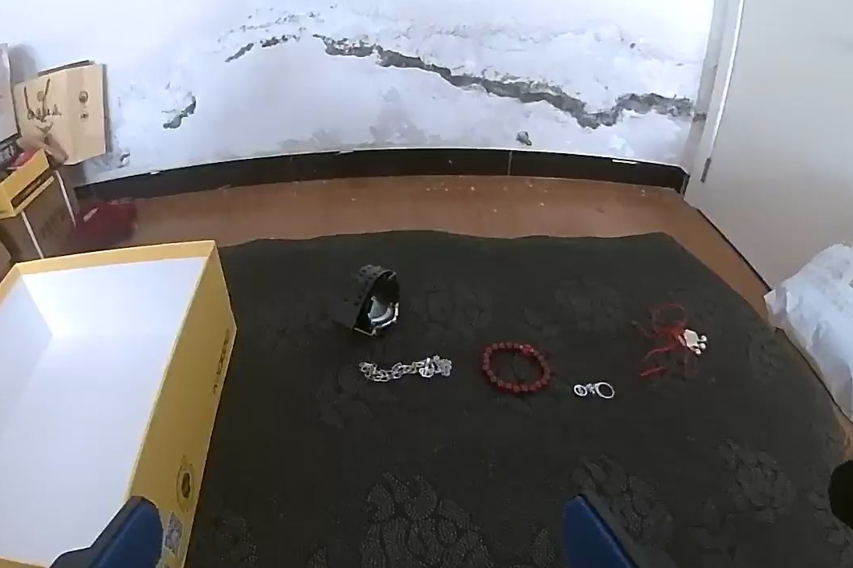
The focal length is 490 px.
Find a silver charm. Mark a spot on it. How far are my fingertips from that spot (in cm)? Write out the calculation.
Where the fingertips would meet: pixel (355, 486), depth ~ 13.1 cm
Silver charm: pixel (433, 364), depth ~ 45.3 cm
Ahead = object depth - fingertip depth = 45.3 - 13.1 = 32.2 cm
Right of the fingertips ~ 7.1 cm
Down from the fingertips ~ -2.9 cm
Total distance = sqrt(ahead**2 + right**2 + down**2) = sqrt(32.2**2 + 7.1**2 + (-2.9)**2) = 33.1 cm
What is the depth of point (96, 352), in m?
0.473
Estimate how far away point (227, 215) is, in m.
1.549
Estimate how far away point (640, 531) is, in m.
0.323
